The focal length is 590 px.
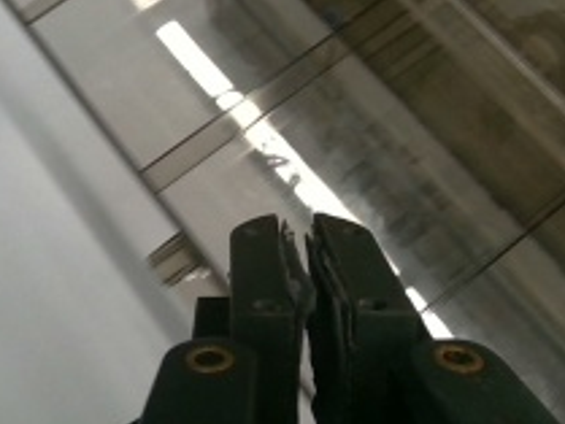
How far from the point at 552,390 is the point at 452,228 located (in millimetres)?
71

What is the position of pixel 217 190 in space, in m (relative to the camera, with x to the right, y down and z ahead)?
(-0.027, -0.009, 0.240)

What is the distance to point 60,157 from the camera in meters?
0.242

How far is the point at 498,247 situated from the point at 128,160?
0.506ft

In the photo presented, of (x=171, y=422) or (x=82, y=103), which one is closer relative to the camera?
(x=171, y=422)

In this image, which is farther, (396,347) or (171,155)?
(171,155)

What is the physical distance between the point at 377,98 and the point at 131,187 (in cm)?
11.1

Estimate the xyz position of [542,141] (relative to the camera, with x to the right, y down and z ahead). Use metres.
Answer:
(0.108, -0.029, 0.254)

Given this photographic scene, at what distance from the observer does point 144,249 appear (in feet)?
0.758

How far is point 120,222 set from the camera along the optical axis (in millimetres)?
234

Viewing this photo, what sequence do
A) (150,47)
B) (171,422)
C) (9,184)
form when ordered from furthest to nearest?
(150,47)
(9,184)
(171,422)

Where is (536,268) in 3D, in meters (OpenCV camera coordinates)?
(0.100, 0.023, 0.237)

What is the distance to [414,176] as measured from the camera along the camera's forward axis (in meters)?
0.246

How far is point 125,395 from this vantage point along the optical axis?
8.42 inches

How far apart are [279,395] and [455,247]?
17.6 cm

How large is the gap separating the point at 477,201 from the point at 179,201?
0.121m

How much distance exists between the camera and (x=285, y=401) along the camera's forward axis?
76 mm

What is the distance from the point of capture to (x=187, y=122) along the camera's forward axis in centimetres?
24.9

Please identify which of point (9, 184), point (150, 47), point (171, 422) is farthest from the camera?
point (150, 47)

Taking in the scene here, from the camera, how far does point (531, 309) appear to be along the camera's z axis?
232 mm

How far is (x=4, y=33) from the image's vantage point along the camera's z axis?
26.0 cm

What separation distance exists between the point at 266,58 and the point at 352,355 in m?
0.204

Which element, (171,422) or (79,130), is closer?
(171,422)
